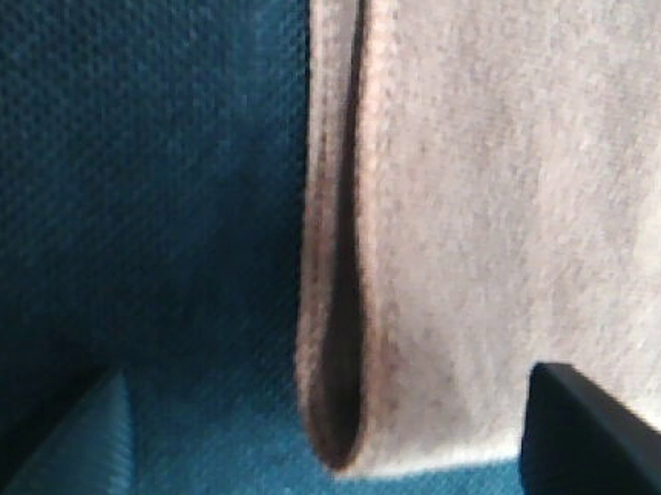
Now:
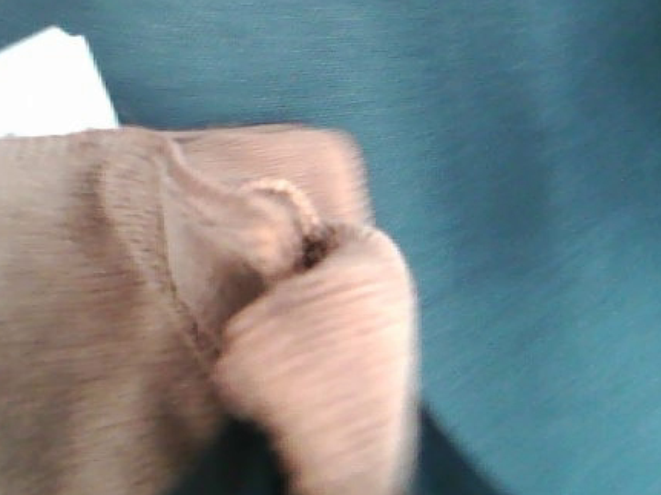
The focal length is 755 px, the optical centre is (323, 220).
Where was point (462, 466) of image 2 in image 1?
on the gripper
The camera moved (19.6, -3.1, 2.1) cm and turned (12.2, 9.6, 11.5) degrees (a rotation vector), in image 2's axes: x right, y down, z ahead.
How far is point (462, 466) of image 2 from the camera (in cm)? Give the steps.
Match in image 1: it moves with the camera, so can't triangulate
Estimated depth ≈ 8.7 cm
